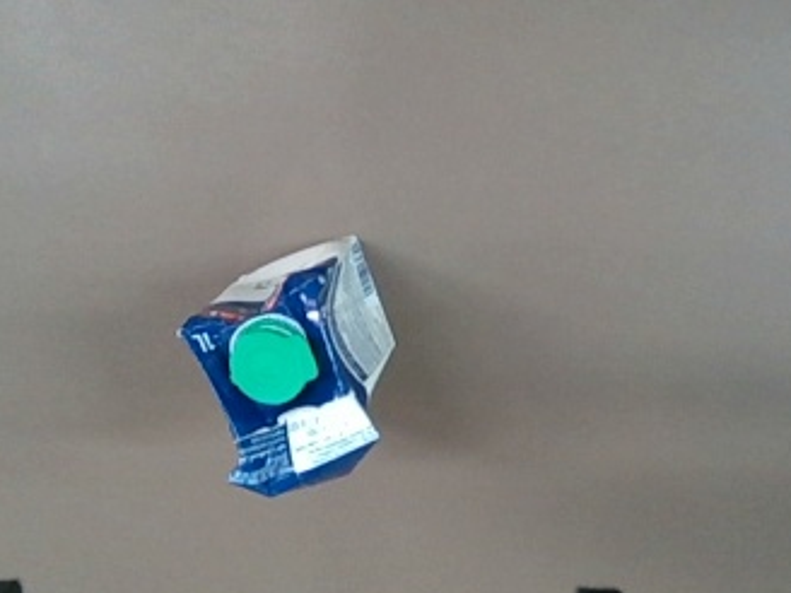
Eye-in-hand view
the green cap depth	35 centimetres
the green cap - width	3 centimetres
